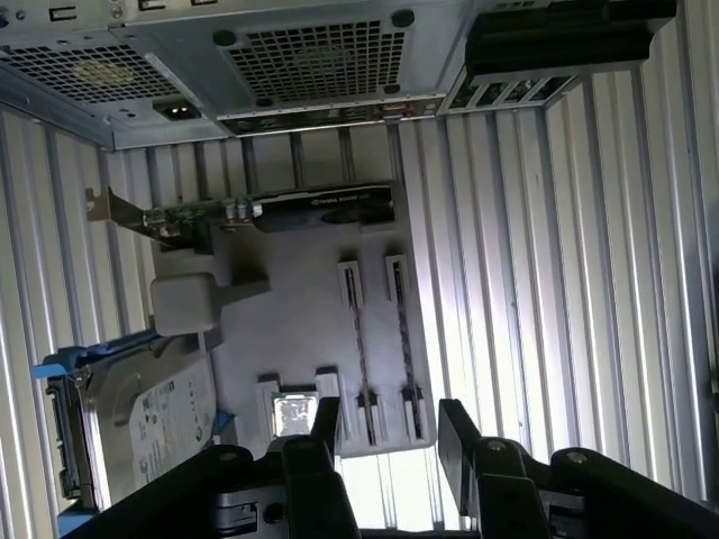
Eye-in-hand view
Input: Distance from the grey holder at (293, 316) to the metal bracket at (100, 206)? Roughly is fine.
Output: 16 cm.
Input: How far does the grey holder at (293, 316) lie from the point of view of this shot? Roughly is fine.
Output: 35 cm.
Input: distance camera the metal bracket at (100, 206)
Roughly is fine.
Output: 23 cm.
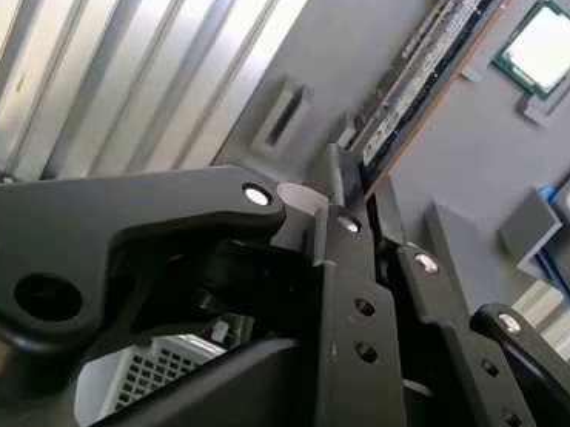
Input: Distance from the grey holder tray at (481, 159) to the spot at pixel (567, 236)? Roughly is fine.
Output: 6 cm.
Input: How far does the spot at pixel (63, 304) lie from the point of view of this shot? Roughly is fine.
Output: 7 cm.
Input: distance camera the grey holder tray at (481, 159)
Roughly is fine.
Output: 33 cm.
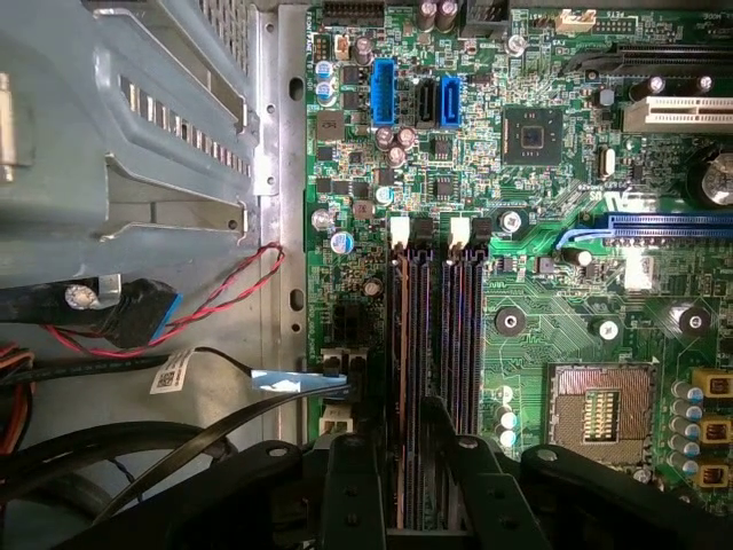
Input: Distance from the metal drive cage at (150, 115) to the spot at pixel (263, 54)? Roughly is fine.
Output: 11 cm.
Input: How far does the metal drive cage at (150, 115) lie from the point of view of this shot? Roughly is fine.
Output: 9 cm.
Input: distance camera the spot at pixel (683, 85)
Roughly is fine.
Output: 17 cm.
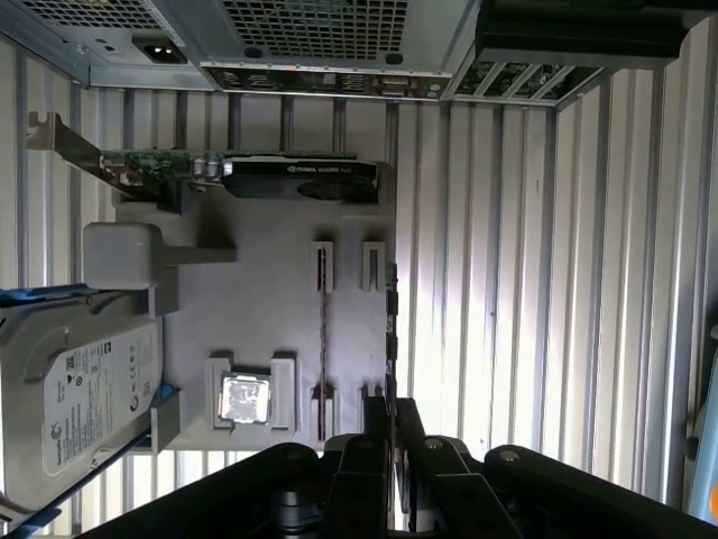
Input: Distance from the spot at pixel (17, 79) to the spot at pixel (255, 307)? Roughly is fine.
Output: 24 cm.
Input: How far does the spot at pixel (255, 307) lie from the point of view of this shot? Roughly is fine.
Output: 33 cm.
Input: distance camera the spot at pixel (192, 17)
Roughly is fine.
Output: 22 cm.
